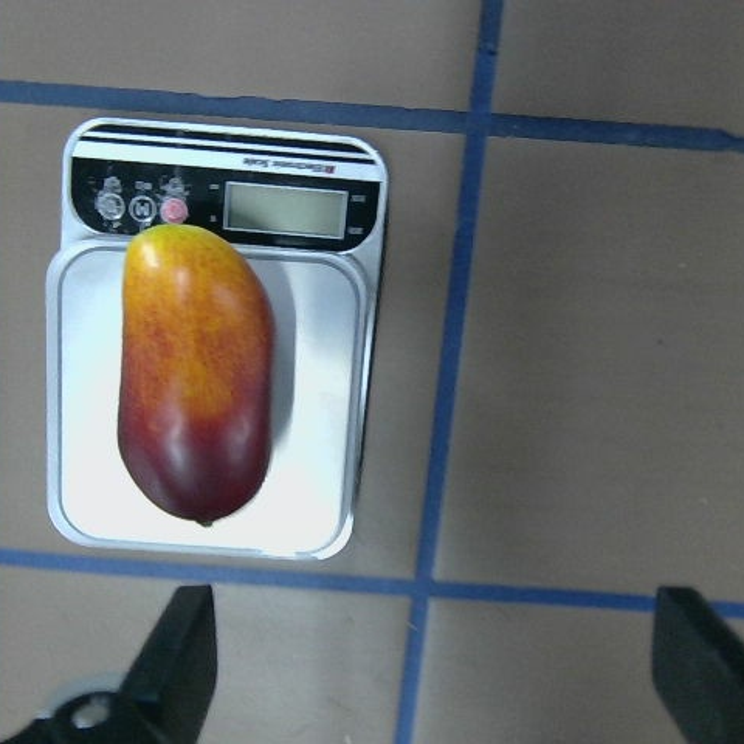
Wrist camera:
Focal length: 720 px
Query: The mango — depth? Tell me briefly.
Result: Estimated at 0.269 m.
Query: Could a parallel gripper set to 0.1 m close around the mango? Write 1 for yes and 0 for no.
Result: 1
